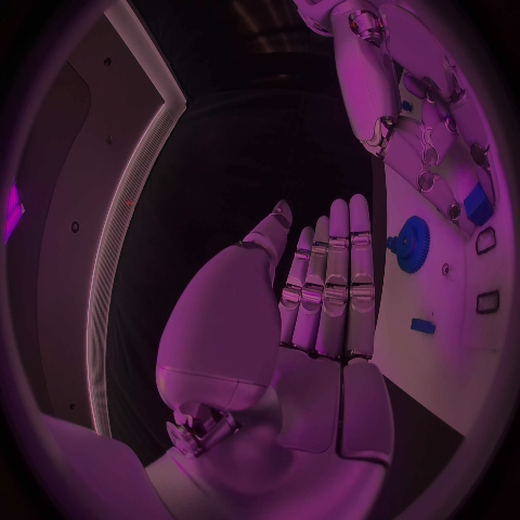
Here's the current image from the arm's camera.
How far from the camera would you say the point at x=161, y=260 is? The point at x=161, y=260 sits about 30.2 in away.
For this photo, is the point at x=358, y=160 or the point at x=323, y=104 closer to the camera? The closer one is the point at x=358, y=160.
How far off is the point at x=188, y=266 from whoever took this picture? Close to 27.7 in.
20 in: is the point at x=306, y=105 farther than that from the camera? yes
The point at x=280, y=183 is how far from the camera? I'd say 25.1 in.
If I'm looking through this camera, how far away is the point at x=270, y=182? Roughly 25.7 in from the viewpoint.
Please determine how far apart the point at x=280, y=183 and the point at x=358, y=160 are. 15.4 in or so.
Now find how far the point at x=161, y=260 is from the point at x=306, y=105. My estimate is 44.9 in.
